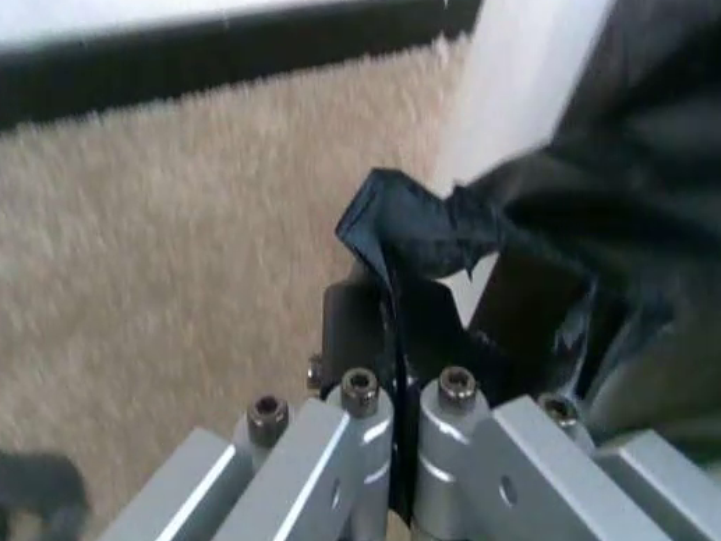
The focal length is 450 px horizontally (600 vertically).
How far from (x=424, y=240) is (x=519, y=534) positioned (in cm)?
6.2

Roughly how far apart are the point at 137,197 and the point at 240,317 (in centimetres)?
10.3

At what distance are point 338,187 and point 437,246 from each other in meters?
0.261

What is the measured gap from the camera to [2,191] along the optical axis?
0.287 meters

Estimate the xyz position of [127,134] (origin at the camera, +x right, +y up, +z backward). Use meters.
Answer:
(-0.179, 0.078, -0.338)

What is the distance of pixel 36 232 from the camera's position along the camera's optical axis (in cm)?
28.3

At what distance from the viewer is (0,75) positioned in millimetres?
287

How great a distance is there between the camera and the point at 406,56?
48.5 cm

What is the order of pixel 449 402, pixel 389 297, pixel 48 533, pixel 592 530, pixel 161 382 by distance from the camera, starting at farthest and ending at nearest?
1. pixel 161 382
2. pixel 48 533
3. pixel 389 297
4. pixel 449 402
5. pixel 592 530

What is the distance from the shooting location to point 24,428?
0.766 ft

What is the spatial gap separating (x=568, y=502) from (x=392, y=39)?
1.477 feet

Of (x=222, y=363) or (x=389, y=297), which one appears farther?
(x=222, y=363)

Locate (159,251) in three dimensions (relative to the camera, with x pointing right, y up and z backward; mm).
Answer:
(-137, 10, -303)

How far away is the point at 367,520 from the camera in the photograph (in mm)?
93

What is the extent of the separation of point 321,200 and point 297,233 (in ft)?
0.115

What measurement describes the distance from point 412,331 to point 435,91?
1.319 ft

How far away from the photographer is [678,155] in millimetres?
114

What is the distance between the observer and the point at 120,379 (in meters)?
0.259

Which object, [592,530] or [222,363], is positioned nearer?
[592,530]

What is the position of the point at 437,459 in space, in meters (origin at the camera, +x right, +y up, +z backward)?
(0.015, -0.028, -0.091)

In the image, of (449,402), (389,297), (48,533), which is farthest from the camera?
(48,533)

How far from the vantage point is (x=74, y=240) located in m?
0.288
